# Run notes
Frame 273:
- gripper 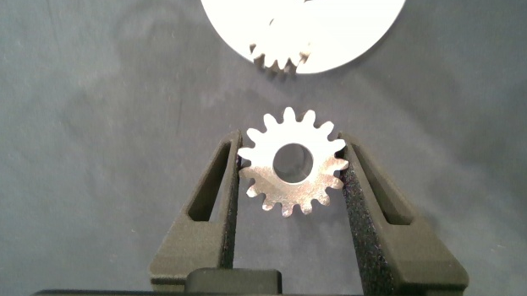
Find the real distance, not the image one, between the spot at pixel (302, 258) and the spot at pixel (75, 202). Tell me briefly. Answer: 6.5 in or so.
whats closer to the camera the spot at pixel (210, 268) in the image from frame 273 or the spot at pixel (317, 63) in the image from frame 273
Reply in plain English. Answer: Closer: the spot at pixel (210, 268) in the image from frame 273
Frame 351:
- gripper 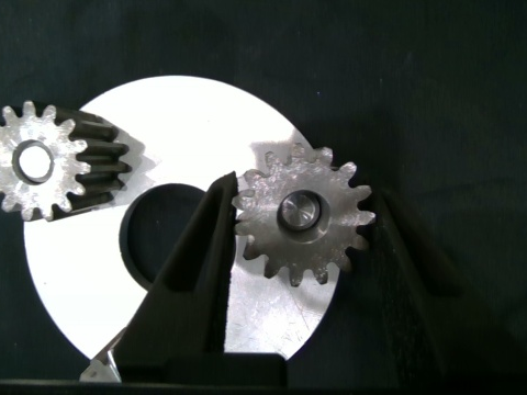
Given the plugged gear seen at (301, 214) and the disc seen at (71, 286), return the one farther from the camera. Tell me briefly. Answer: Farther: the disc
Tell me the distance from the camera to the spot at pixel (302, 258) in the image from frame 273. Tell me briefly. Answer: Roughly 7.6 in.
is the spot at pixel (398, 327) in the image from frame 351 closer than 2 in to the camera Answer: No
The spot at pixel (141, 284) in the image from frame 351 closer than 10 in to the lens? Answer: Yes
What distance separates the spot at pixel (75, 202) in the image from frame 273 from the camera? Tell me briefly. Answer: Close to 7.6 in.
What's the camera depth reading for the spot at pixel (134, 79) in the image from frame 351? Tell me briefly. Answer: It's 6.1 in away.
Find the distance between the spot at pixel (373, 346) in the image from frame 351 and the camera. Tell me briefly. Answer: About 6.2 in from the camera.
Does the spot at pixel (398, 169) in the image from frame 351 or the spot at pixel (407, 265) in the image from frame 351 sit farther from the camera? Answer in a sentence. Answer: The spot at pixel (398, 169) in the image from frame 351 is the more distant one.
